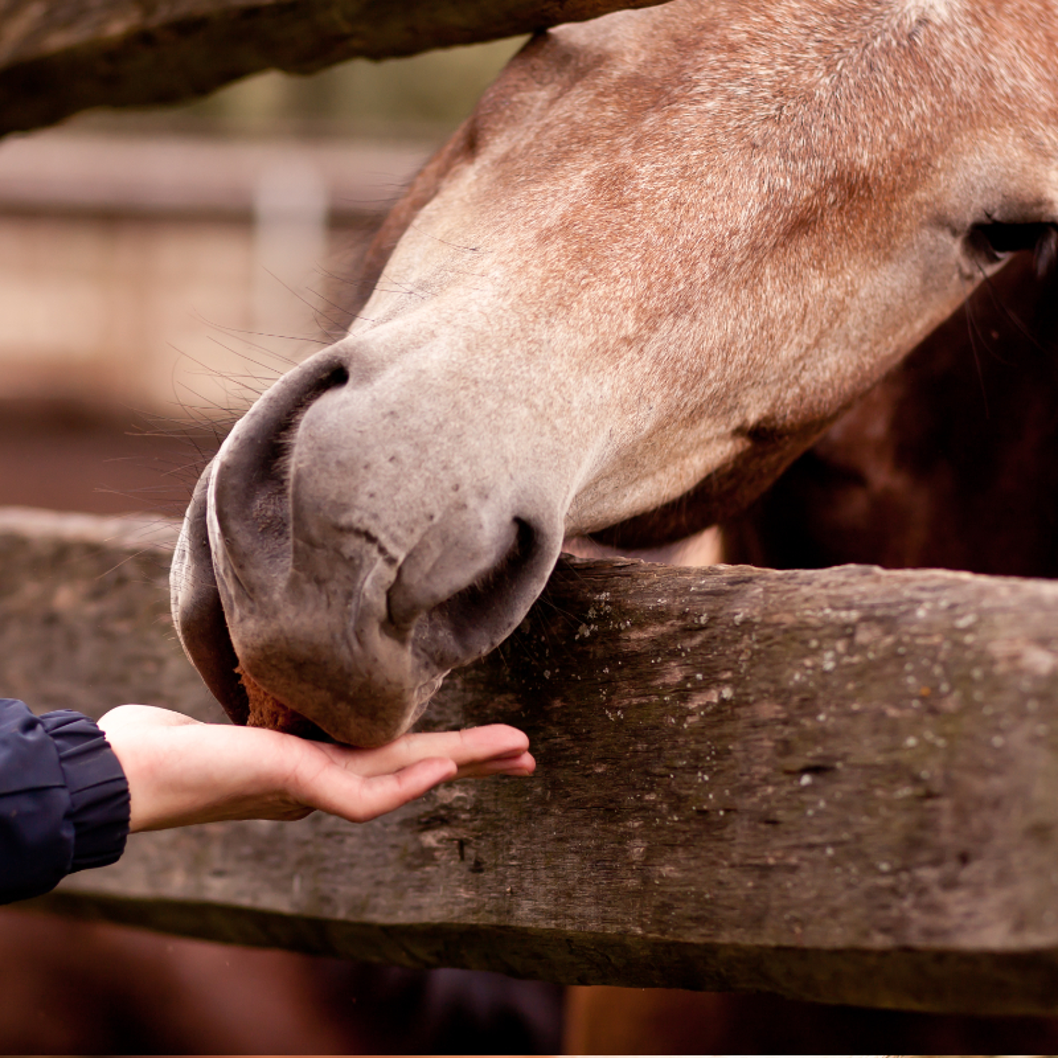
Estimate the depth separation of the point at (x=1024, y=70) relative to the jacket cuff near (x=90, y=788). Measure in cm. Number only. 21.5
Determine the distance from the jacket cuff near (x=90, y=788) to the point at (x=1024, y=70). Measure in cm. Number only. 64.8
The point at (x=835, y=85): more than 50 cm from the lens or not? Yes.
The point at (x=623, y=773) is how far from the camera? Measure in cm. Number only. 83.5
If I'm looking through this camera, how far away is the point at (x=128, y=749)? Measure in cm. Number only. 78.8
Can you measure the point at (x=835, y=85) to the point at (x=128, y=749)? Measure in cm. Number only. 52.7
